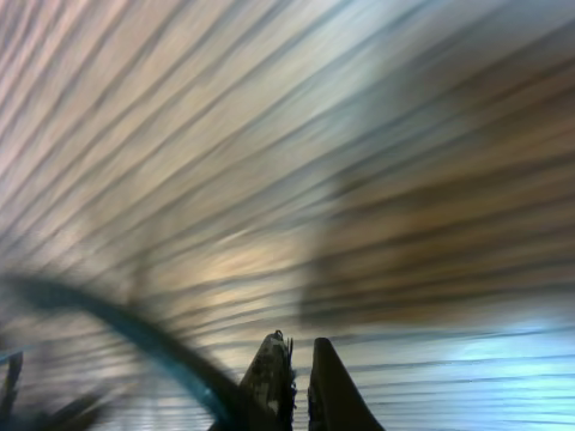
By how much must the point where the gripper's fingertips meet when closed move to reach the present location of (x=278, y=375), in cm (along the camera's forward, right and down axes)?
(-2.3, -0.7, -0.5)

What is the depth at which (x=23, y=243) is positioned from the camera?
16.4cm

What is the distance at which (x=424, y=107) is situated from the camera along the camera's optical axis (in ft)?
0.26

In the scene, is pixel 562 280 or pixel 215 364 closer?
pixel 562 280

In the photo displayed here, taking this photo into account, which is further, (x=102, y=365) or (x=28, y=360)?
(x=28, y=360)

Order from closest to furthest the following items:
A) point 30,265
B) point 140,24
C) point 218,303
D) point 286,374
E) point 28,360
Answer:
point 286,374
point 140,24
point 218,303
point 30,265
point 28,360

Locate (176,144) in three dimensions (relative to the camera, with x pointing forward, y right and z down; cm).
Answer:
(11.1, -3.1, -2.0)

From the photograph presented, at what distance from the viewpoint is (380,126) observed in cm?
8.3

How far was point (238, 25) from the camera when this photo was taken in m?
0.09

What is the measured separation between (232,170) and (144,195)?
0.117ft

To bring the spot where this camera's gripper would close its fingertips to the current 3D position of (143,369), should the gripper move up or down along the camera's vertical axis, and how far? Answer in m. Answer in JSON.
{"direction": "down", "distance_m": 0.026}

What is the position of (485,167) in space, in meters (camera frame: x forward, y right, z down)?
(0.076, 0.040, -0.010)

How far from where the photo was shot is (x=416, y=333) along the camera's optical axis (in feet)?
0.32

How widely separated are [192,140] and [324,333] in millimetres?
65

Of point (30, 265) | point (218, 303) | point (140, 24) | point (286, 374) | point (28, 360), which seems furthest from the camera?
point (28, 360)

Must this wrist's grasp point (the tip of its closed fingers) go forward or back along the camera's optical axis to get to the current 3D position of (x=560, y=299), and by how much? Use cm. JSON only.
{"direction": "back", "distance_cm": 1.7}

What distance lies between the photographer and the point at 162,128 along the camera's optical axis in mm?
111

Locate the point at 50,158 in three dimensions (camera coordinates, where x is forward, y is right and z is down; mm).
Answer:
(138, -82, -20)

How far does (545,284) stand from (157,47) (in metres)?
0.11

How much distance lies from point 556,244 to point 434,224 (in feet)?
0.08

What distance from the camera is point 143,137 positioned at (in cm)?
11.6

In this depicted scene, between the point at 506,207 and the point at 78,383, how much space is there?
7.65 inches

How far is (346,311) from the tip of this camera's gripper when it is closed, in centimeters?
1.6

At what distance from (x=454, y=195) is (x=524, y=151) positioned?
0.02 meters

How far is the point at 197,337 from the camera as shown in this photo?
0.442 ft

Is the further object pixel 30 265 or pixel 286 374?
pixel 30 265

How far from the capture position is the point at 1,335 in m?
0.20
